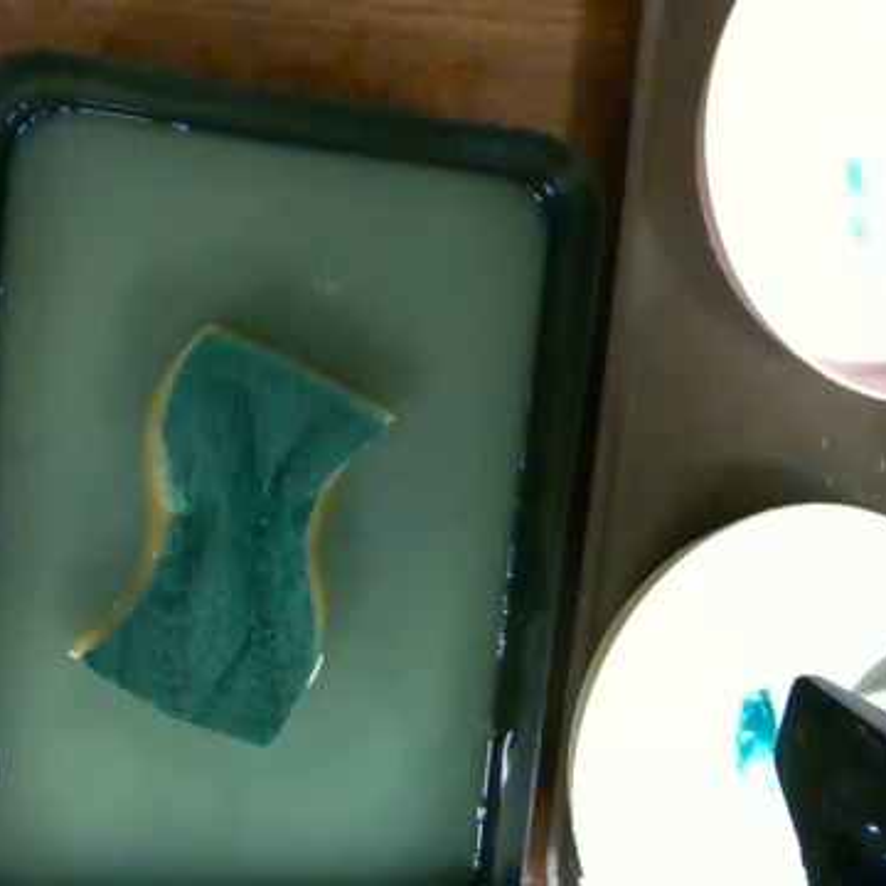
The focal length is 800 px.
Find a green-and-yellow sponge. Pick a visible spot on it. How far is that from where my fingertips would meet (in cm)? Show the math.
Where the fingertips would meet: at (384, 727), depth ≈ 9.5 cm
Green-and-yellow sponge: at (205, 641), depth ≈ 24.8 cm
Ahead = object depth - fingertip depth = 24.8 - 9.5 = 15.3 cm
Right of the fingertips ≈ -5.7 cm
Down from the fingertips ≈ 2.7 cm
Distance = √(ahead² + right² + down²) = √(15.3² + (-5.7)² + 2.7²) = 16.5 cm
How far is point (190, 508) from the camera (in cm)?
24.3
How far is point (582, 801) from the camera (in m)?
0.290
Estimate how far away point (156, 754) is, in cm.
27.0
